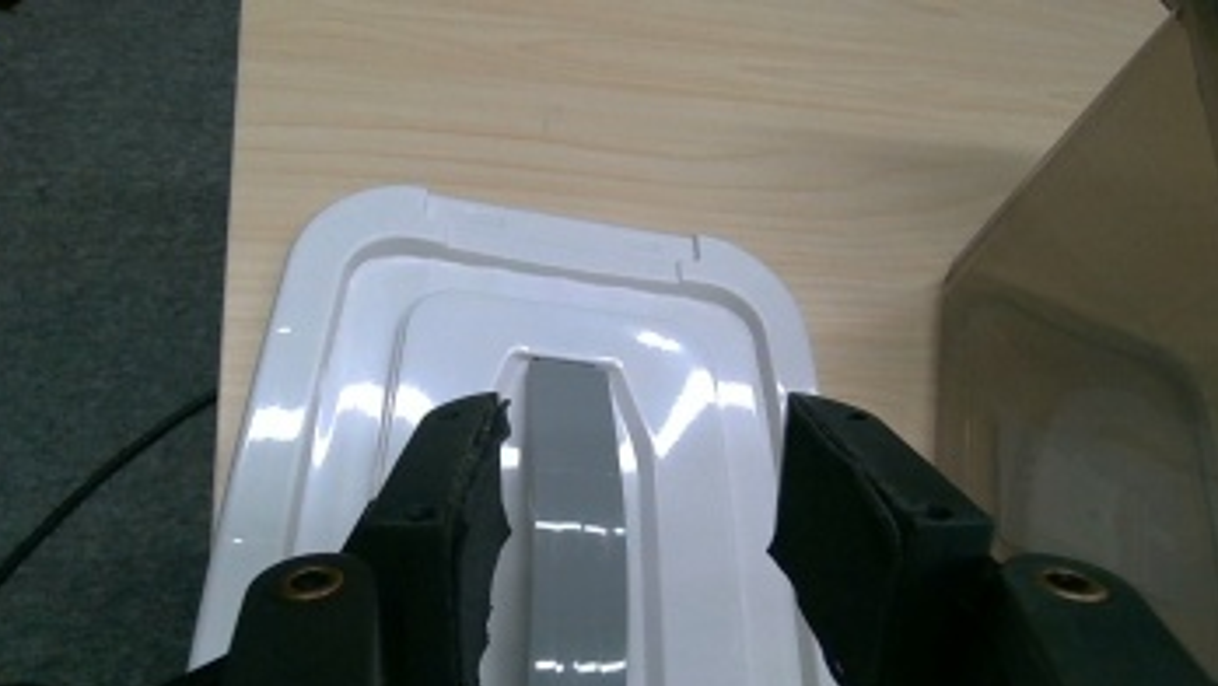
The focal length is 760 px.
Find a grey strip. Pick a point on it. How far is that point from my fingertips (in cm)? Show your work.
Where the fingertips would meet: pixel (645, 470), depth ≈ 11.4 cm
Grey strip: pixel (579, 537), depth ≈ 19.3 cm
Ahead = object depth - fingertip depth = 19.3 - 11.4 = 7.9 cm
Right of the fingertips ≈ -1.0 cm
Down from the fingertips ≈ 2.2 cm
Distance = sqrt(ahead^2 + right^2 + down^2) = sqrt(7.9^2 + (-1.0)^2 + 2.2^2) = 8.3 cm
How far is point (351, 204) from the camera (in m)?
0.239
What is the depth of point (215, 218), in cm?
91.5
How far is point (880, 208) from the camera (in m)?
0.314
